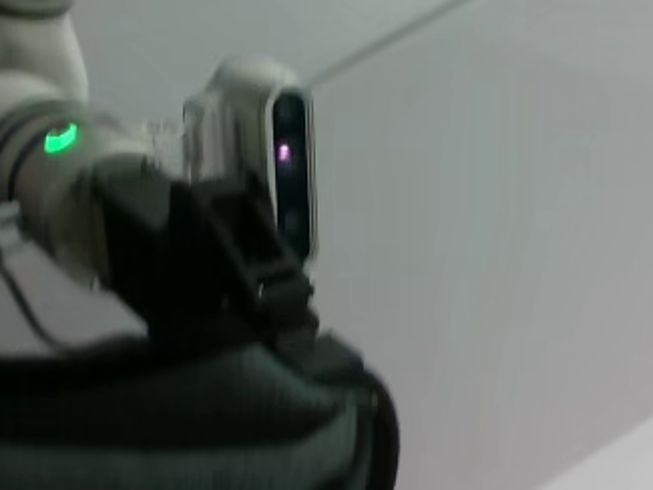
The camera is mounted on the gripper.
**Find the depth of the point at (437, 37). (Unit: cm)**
76.3 cm

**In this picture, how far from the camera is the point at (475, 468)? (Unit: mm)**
890 mm

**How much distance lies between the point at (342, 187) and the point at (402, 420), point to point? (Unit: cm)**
18.1 cm

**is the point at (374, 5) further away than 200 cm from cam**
nope

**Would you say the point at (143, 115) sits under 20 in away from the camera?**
nope

